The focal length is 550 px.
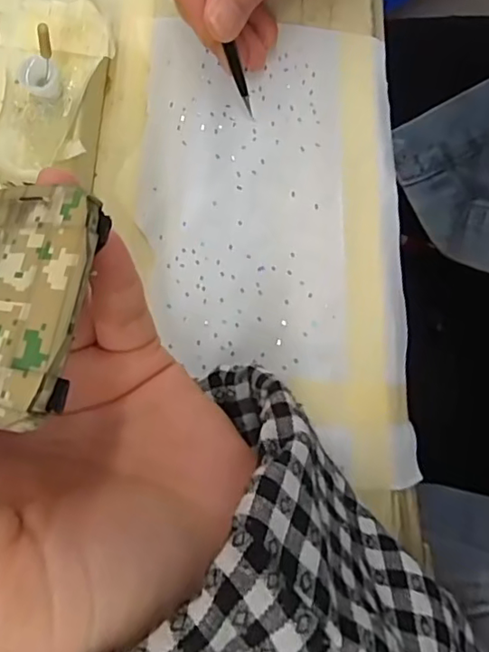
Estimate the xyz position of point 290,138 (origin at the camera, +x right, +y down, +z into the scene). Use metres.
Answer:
(0.020, -0.082, 0.232)

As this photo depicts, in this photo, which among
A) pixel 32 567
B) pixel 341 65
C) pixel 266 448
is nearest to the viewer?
pixel 32 567

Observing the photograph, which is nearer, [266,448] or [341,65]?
[266,448]

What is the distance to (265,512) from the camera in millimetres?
143

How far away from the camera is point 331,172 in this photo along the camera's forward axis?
9.26 inches

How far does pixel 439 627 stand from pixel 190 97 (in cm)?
19.3

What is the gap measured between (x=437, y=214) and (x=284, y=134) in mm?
218

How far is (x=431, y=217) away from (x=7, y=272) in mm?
357

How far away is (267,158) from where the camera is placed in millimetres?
232

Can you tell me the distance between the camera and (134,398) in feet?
0.598

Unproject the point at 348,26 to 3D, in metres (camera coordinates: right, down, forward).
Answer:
(0.049, -0.136, 0.230)

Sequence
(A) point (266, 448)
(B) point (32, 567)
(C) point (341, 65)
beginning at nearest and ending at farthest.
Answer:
1. (B) point (32, 567)
2. (A) point (266, 448)
3. (C) point (341, 65)

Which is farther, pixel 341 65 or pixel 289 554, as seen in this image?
pixel 341 65

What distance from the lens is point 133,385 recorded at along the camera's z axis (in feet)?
0.600

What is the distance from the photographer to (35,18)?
0.192 metres

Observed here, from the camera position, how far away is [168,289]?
23.4 centimetres

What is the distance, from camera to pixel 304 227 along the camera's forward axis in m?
0.236

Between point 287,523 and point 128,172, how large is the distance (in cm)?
14.8

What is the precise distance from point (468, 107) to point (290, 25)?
0.222 meters

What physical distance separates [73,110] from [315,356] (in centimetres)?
13.6

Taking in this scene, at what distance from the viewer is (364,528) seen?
7.73 inches

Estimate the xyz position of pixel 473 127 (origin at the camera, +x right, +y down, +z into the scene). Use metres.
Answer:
(0.167, -0.147, 0.401)
